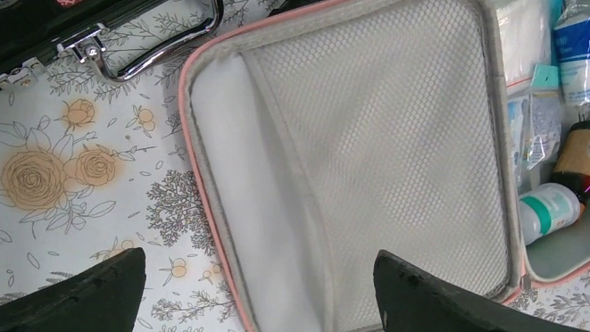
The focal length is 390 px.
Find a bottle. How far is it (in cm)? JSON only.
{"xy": [552, 208], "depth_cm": 36.5}
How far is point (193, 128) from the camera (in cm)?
28.6
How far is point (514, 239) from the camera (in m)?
0.300
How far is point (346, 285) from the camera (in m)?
0.340
